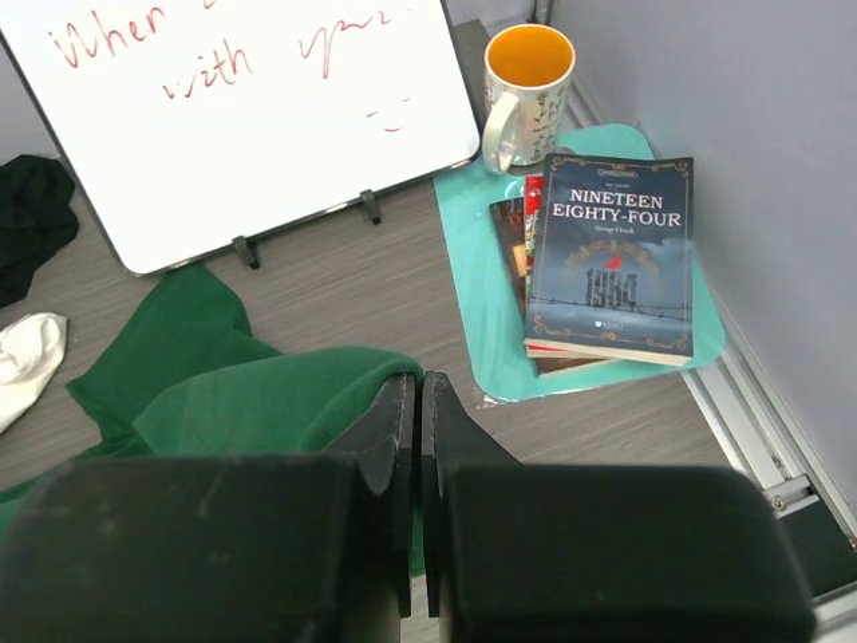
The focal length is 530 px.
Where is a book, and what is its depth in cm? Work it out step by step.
Position in the image: (611, 255)
Endpoints: (528, 253), (691, 259)
Size in pixels = sqrt((691 - 528)**2 + (259 - 253)**2) = 163 px
Physical size ~ 15.0 cm
Distance from the camera = focal length * physical size / size in pixels = 530 * 15.0 / 163 = 48.8 cm
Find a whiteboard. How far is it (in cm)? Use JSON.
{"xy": [241, 121], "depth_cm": 53.4}
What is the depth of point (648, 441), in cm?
48.2
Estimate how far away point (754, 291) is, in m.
0.504
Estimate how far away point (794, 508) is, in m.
0.469
